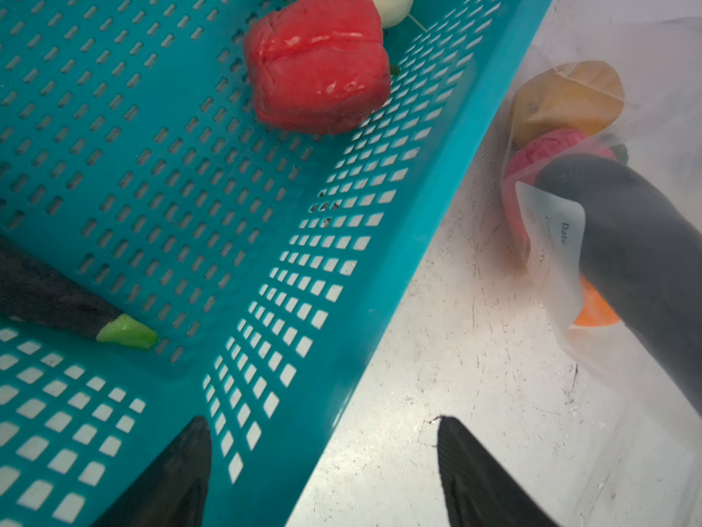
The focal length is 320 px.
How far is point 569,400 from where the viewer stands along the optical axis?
286 mm

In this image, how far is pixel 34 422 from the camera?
11.0 centimetres

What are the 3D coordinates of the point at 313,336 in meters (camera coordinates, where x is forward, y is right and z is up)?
(0.113, -0.014, -0.024)

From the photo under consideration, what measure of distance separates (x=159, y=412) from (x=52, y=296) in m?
0.070

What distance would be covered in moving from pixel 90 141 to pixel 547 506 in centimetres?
39.9

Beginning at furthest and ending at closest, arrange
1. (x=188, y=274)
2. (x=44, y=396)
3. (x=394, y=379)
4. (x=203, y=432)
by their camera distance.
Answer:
(x=394, y=379), (x=188, y=274), (x=44, y=396), (x=203, y=432)

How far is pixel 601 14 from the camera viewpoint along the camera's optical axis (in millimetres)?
326

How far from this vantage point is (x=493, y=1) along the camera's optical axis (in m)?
0.157

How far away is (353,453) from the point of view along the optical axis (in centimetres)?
21.1

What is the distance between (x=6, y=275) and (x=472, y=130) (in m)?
0.201

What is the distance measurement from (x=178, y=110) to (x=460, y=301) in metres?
0.225

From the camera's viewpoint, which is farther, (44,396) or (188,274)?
(188,274)

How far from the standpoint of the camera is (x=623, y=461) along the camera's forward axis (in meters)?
0.306

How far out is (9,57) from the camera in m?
0.147

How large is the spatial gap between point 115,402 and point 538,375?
29.4 centimetres

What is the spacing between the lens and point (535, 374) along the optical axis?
10.73 inches

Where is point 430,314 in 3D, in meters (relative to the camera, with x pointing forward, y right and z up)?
(0.238, 0.056, -0.034)

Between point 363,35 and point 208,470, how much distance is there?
18.2cm

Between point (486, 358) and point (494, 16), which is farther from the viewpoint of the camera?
point (486, 358)

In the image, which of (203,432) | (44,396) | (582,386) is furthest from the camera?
(582,386)

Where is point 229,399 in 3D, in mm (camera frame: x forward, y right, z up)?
(134, -53, -54)

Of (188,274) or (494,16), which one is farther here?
(188,274)

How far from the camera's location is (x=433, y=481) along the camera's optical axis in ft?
0.762
